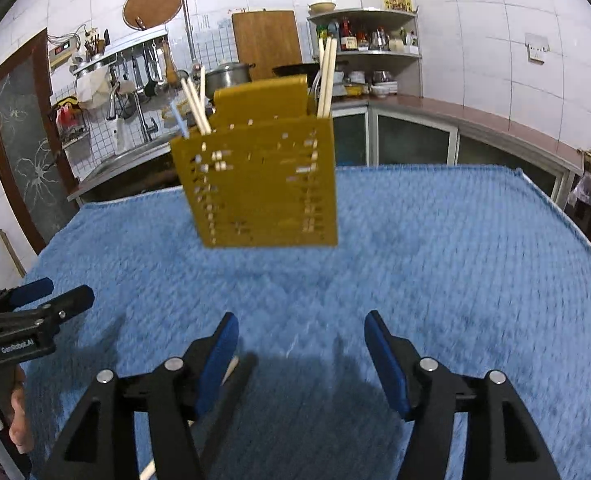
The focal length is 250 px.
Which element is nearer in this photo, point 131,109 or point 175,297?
point 175,297

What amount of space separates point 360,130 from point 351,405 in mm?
1375

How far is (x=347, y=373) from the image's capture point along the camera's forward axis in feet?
0.485

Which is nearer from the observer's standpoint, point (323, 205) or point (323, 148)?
point (323, 148)

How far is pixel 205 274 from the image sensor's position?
0.797ft

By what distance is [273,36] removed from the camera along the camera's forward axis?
123.3 centimetres

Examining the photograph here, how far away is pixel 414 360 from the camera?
2.91 inches

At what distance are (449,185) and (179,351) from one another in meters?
0.411

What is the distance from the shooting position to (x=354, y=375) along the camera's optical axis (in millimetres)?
146

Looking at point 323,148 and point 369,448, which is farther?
point 323,148

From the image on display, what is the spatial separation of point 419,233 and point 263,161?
0.586ft

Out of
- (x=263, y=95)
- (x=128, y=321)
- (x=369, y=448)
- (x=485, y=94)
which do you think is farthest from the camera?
(x=485, y=94)

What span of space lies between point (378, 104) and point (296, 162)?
1.198 m

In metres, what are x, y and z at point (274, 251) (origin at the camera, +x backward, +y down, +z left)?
(-0.259, 0.012, 0.022)

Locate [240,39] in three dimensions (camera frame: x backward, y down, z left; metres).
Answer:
(-1.168, -1.246, 0.345)

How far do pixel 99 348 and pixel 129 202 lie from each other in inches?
14.30

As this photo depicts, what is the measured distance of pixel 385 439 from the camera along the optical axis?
0.350ft

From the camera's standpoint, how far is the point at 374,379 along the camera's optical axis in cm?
14.1

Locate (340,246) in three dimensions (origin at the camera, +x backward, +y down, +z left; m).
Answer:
(-0.253, 0.006, -0.045)

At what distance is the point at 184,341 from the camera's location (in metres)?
0.181

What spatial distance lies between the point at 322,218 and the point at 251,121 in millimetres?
136

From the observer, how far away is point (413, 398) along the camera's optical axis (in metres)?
0.059

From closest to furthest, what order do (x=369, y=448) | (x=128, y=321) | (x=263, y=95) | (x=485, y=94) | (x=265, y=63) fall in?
(x=369, y=448), (x=128, y=321), (x=263, y=95), (x=485, y=94), (x=265, y=63)
